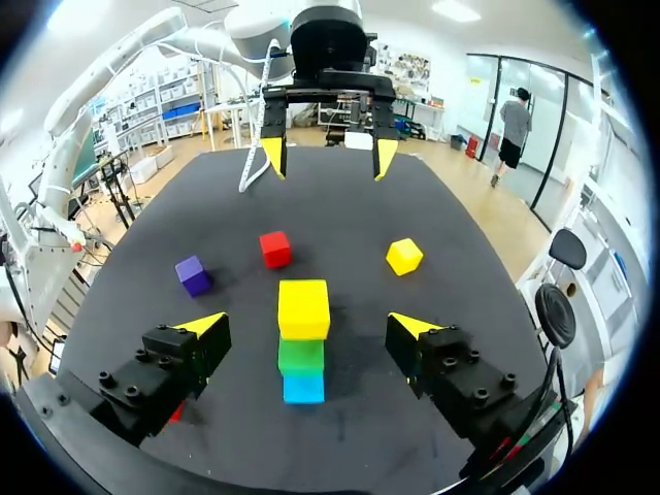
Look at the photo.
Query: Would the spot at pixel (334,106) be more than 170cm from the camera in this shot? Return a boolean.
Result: true
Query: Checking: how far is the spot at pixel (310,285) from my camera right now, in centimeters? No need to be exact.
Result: 14cm or so.
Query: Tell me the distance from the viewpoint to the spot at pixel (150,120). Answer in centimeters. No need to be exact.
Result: That's 230cm.
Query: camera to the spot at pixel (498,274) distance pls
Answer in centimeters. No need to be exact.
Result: Approximately 25cm.
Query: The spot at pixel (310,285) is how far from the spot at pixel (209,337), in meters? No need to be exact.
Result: approx 0.07m
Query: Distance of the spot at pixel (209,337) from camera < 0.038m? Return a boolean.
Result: false
